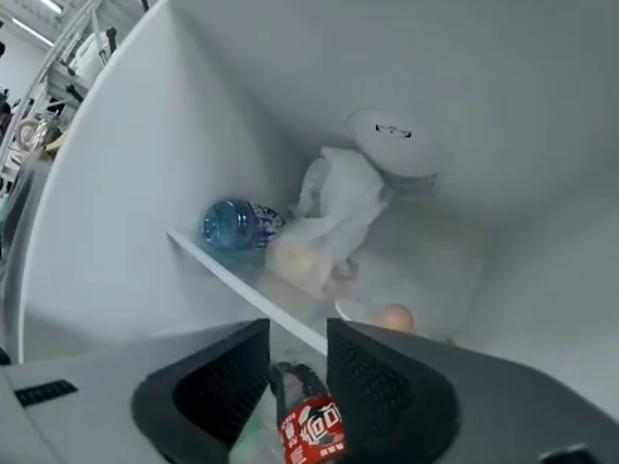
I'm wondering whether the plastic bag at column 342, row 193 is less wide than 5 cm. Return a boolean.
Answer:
False
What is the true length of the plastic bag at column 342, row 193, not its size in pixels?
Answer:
Around 18.8 cm
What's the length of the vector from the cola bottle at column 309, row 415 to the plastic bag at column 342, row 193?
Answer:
Around 26.5 cm
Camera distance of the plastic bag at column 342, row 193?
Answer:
Around 26.5 cm
